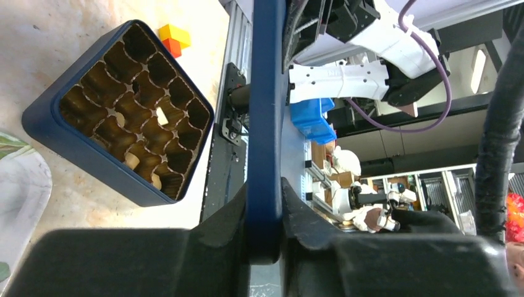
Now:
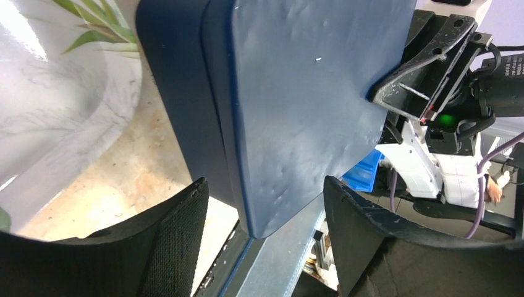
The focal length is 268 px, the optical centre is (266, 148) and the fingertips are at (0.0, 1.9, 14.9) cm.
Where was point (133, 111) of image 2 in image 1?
[51, 179]
